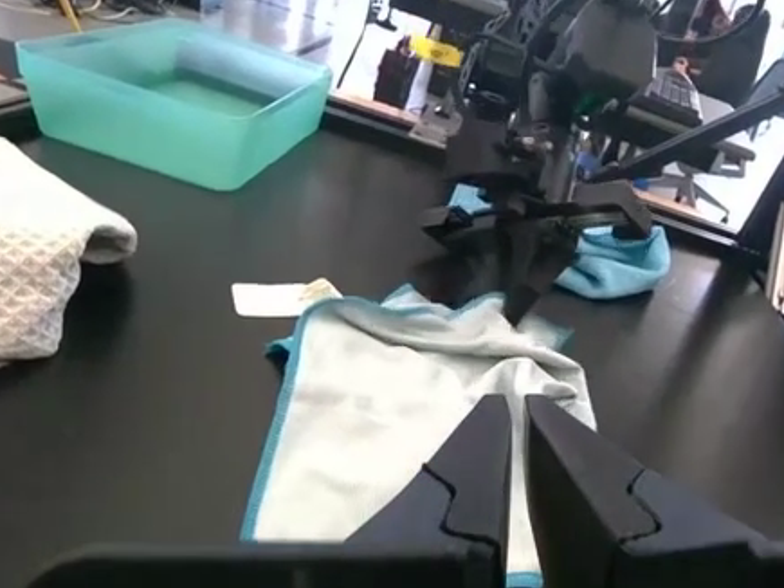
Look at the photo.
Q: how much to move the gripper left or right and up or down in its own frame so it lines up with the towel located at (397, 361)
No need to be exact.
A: It's 5 cm left and 9 cm down in the gripper's frame.
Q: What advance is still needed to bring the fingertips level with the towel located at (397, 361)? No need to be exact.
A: About 24 cm along the axis.
